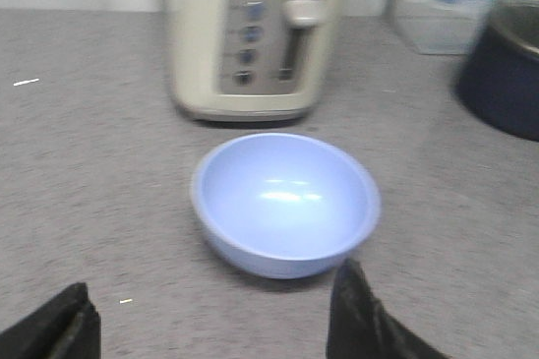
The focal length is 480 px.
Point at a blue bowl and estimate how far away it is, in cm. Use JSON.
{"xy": [283, 205], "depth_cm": 40.4}
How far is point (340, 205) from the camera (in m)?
0.385
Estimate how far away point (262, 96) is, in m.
0.457
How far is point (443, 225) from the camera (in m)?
0.416
